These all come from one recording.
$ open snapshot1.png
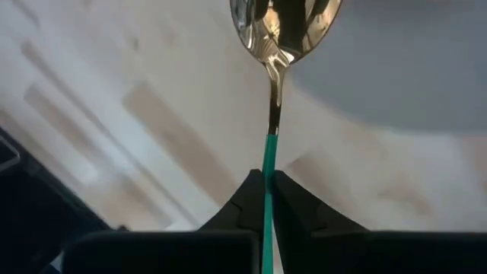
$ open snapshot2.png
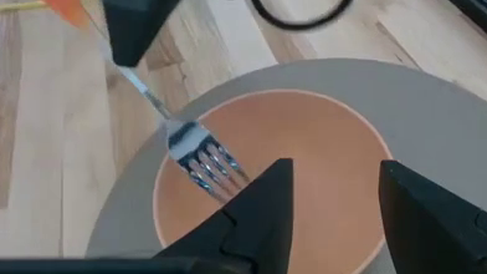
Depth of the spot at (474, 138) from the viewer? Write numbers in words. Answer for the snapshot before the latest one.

twenty centimetres

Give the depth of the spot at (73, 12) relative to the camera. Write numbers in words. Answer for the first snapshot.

twenty-two centimetres

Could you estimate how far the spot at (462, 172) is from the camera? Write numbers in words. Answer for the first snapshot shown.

twenty-one centimetres

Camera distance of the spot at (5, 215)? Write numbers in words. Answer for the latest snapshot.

thirty-six centimetres

